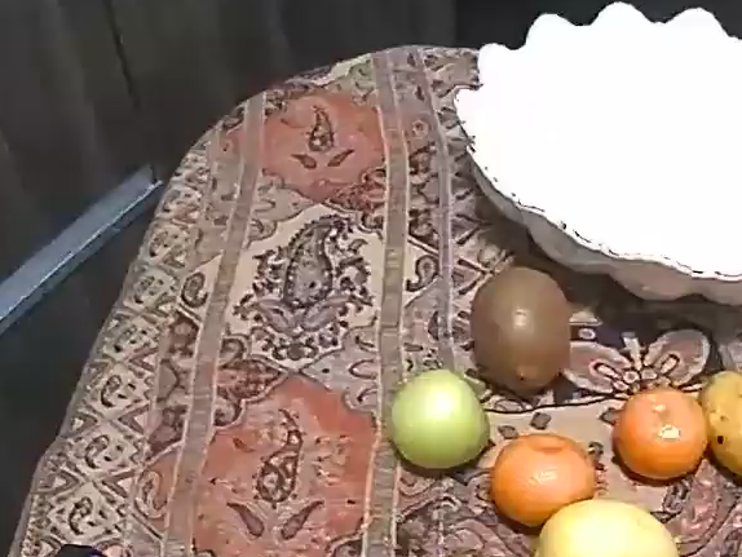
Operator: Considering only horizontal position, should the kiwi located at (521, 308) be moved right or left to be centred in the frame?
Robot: left
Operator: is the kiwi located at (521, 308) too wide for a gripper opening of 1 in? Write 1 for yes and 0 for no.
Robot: 1
